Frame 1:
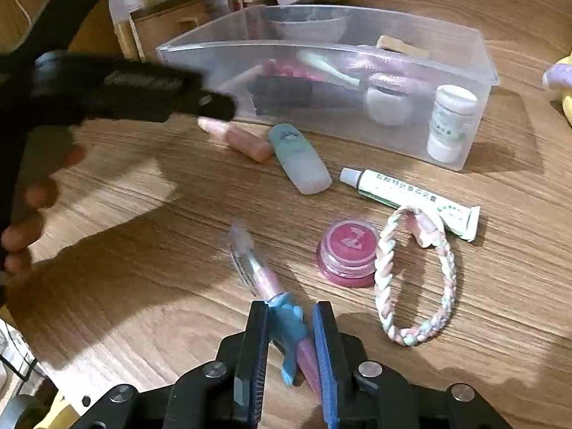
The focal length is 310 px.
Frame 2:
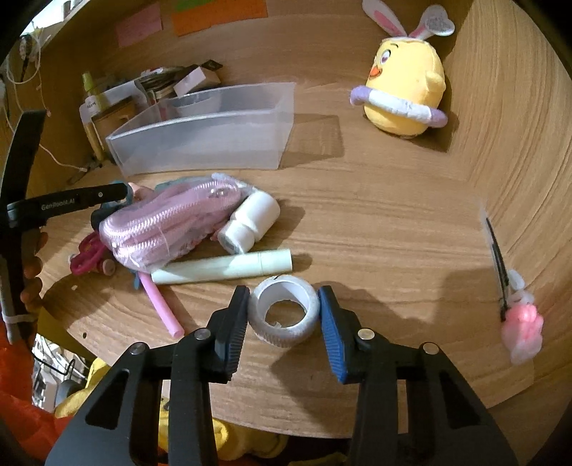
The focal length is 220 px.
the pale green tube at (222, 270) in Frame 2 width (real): 1.7 centimetres
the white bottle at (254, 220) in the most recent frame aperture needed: 2.7 centimetres
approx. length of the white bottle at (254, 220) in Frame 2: 5.4 centimetres
